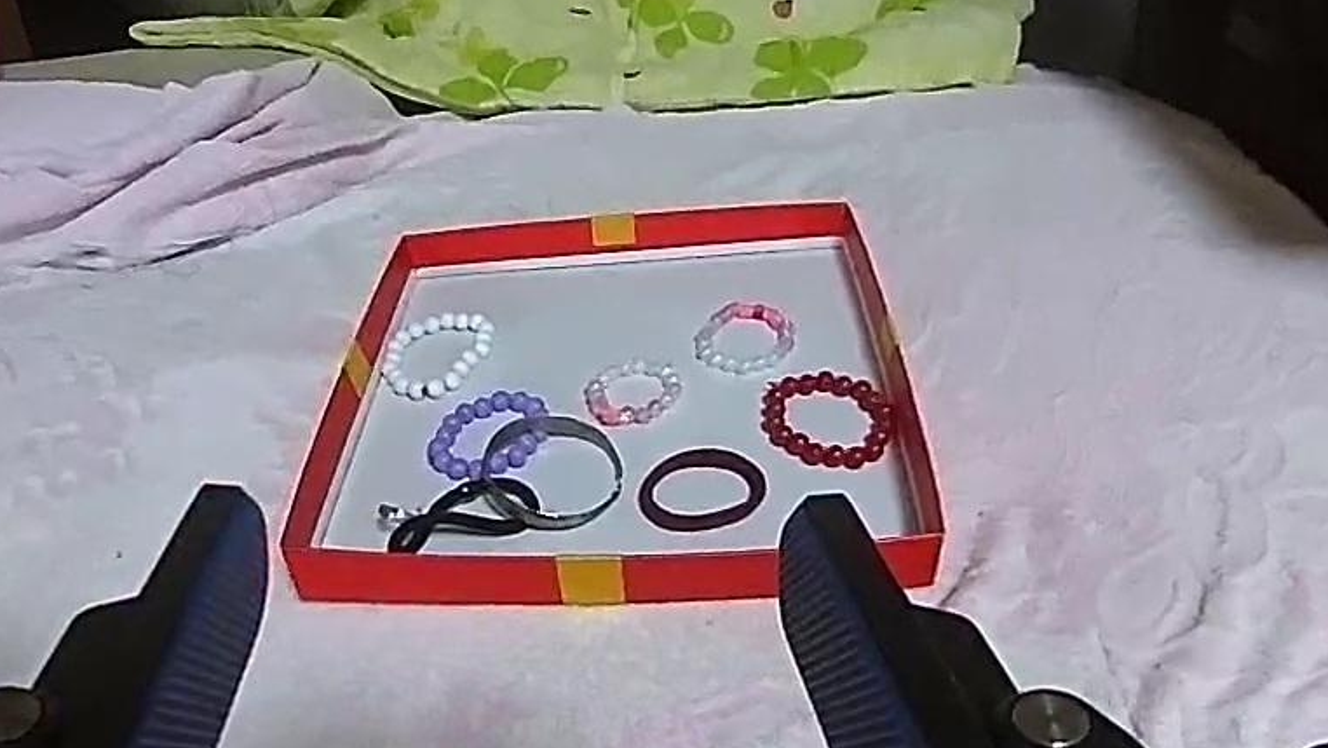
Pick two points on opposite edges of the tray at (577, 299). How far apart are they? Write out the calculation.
Physical span ≈ 28.1 cm
Edges: (316, 427), (910, 391)
Span in pixels = √((910 - 316)² + (427 - 391)²) = 595 px
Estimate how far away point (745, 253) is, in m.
0.607
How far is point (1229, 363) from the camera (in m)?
0.460
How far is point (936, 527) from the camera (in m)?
0.386
